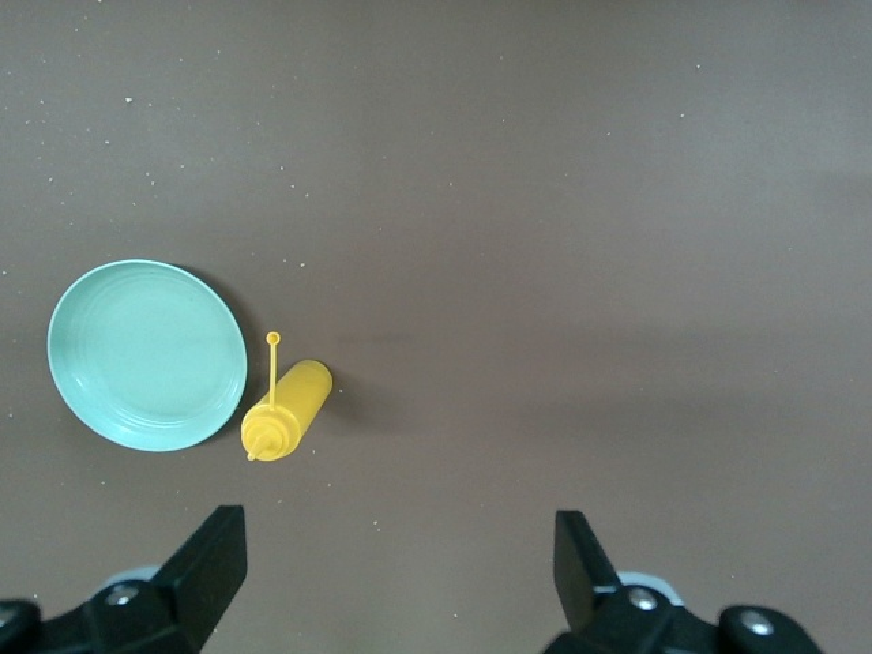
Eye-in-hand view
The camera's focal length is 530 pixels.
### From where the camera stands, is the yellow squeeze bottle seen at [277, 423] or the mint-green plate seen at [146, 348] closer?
the yellow squeeze bottle

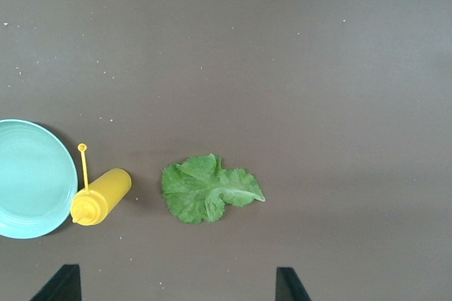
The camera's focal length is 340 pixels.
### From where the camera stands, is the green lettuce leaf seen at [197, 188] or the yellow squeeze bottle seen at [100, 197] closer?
the yellow squeeze bottle

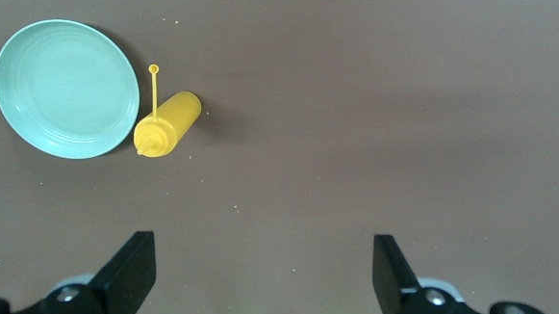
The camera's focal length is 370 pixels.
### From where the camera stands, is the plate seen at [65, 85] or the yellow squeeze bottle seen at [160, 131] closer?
the yellow squeeze bottle

